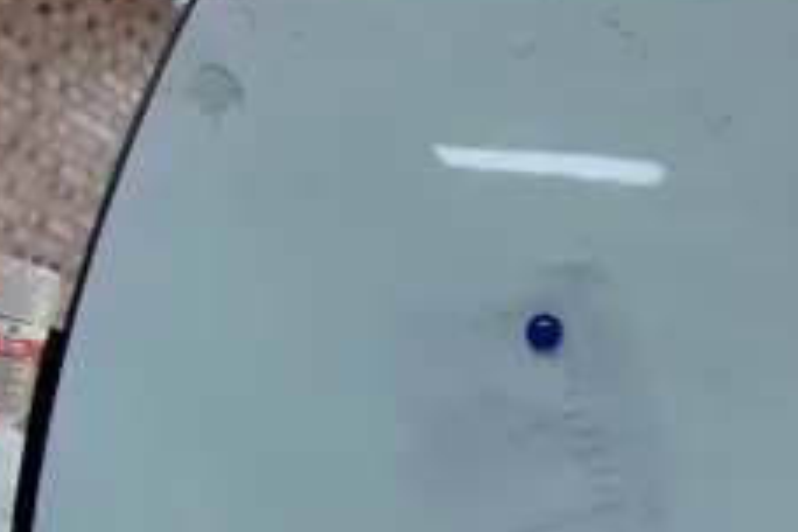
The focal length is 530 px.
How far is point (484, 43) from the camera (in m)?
0.469
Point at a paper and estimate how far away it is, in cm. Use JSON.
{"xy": [533, 442], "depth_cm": 40.2}
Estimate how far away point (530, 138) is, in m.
0.443
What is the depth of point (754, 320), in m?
0.373
